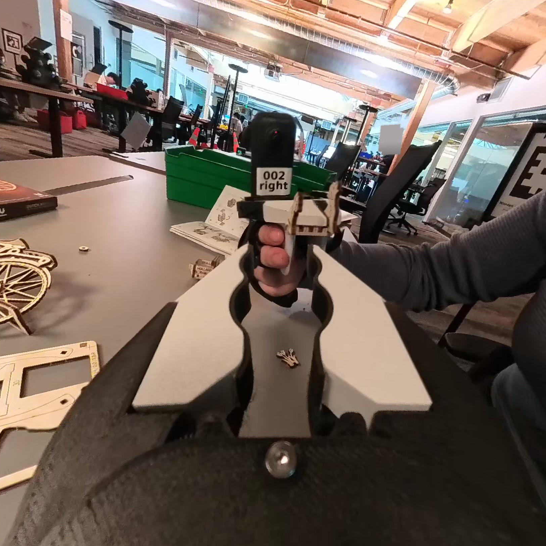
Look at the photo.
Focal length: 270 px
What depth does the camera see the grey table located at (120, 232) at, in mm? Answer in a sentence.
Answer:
The estimated depth of the grey table located at (120, 232) from the camera is 403 mm.
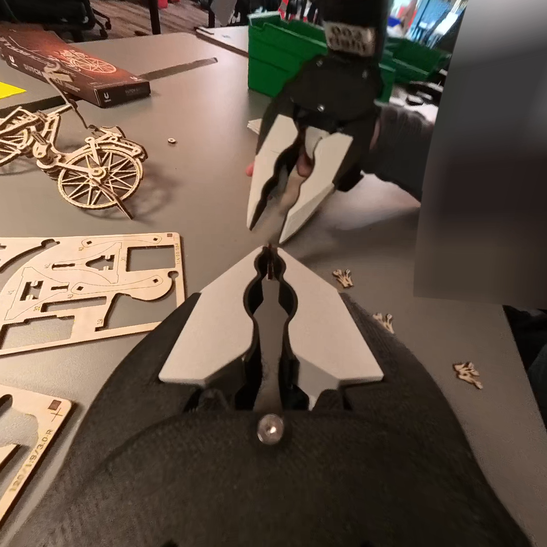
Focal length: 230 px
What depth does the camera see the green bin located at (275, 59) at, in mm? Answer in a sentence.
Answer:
The estimated depth of the green bin located at (275, 59) from the camera is 432 mm.
